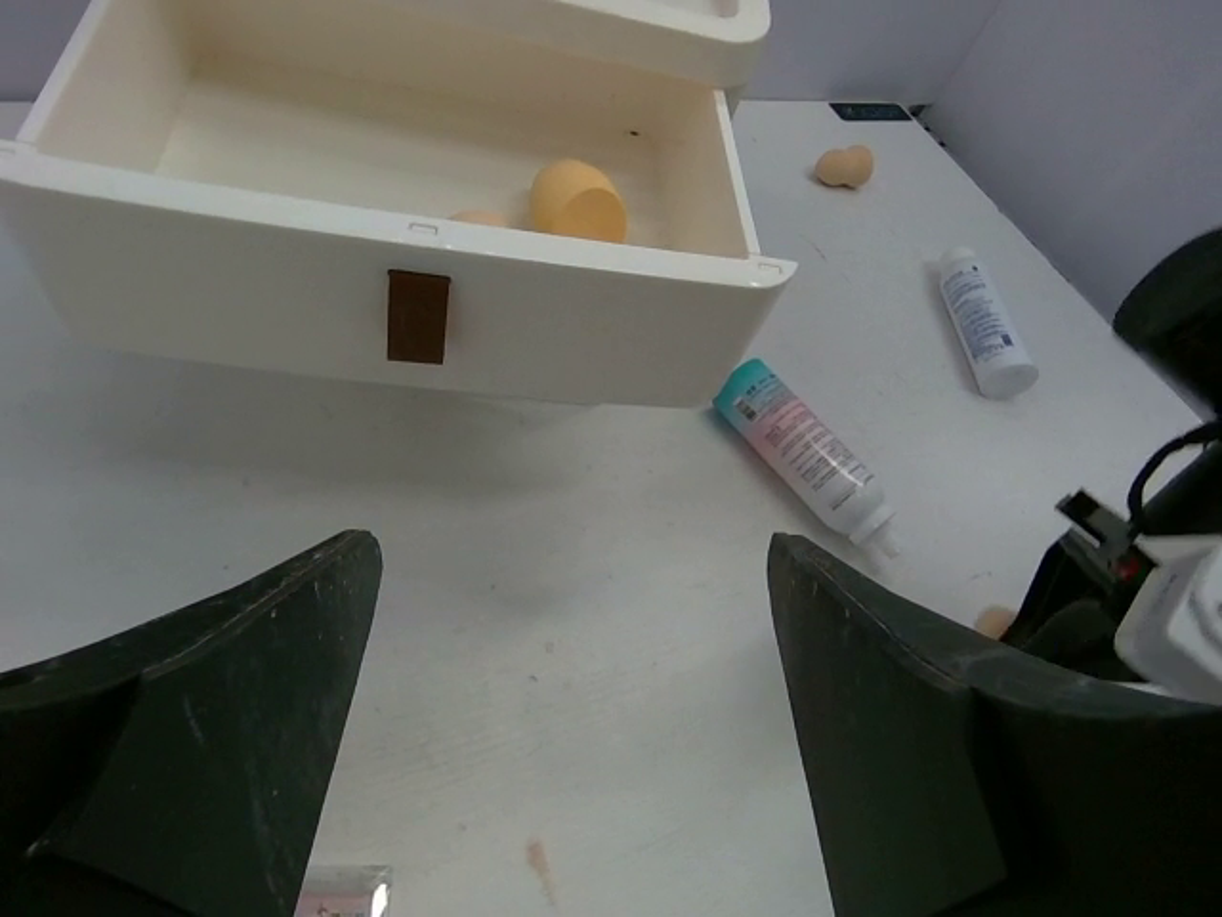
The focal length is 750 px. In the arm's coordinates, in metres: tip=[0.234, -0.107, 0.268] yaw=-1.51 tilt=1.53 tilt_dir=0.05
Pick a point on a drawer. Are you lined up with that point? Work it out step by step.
Drawer: at (264, 218)
Where the gripper would land if lowered vertically: (445, 820)
Error right in the image: about -0.092 m
Error up in the image: about 0.120 m
Image right, in the arm's axes = (cos(yaw), sin(yaw)) = (cos(-1.51), sin(-1.51)) = (0.061, -0.998)
Image up, in the arm's axes = (-sin(yaw), cos(yaw)) = (0.998, 0.061)
Move = error right * image right + error up * image up = -0.092 * (0.061, -0.998) + 0.120 * (0.998, 0.061) = (0.114, 0.099) m
Target = tip + move = (0.234, -0.107) + (0.114, 0.099) = (0.348, -0.008) m
Distance to move = sqrt(0.114^2 + 0.099^2) = 0.151 m
Lined up (within 0.02 m)? 0.151 >= 0.02, so no
